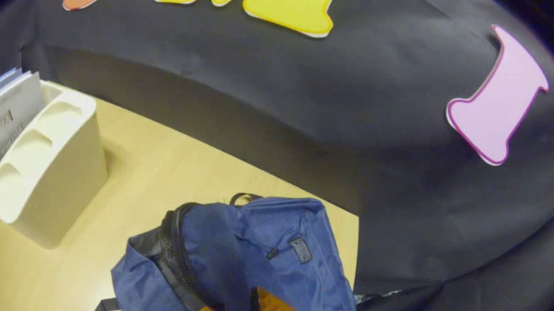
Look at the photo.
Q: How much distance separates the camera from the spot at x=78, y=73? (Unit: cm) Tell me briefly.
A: 47 centimetres or so.
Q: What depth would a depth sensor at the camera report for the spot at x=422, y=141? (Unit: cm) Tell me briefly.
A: The depth is 38 centimetres.
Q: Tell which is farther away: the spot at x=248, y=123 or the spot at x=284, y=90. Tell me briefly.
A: I'd go with the spot at x=248, y=123.
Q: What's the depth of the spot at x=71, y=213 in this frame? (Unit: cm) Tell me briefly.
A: Somewhere near 29 centimetres.
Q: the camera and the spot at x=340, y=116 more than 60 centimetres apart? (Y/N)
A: N
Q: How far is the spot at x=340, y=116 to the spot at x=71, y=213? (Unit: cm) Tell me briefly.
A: Close to 53 centimetres.
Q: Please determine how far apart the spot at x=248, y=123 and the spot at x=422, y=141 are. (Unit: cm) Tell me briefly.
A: The distance is about 34 centimetres.
